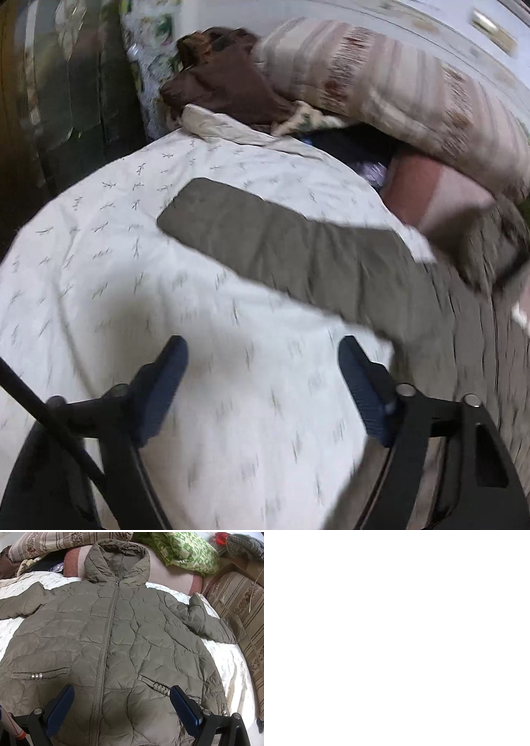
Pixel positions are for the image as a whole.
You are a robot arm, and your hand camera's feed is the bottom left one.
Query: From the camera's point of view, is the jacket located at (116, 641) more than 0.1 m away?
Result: yes
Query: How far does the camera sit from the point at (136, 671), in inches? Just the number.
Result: 8.2
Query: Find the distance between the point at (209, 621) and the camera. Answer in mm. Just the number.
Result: 341
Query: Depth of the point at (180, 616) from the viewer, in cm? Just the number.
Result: 35.9
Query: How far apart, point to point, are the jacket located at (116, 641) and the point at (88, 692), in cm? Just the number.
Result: 12.2
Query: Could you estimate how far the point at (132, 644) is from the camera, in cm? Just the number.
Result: 25.5
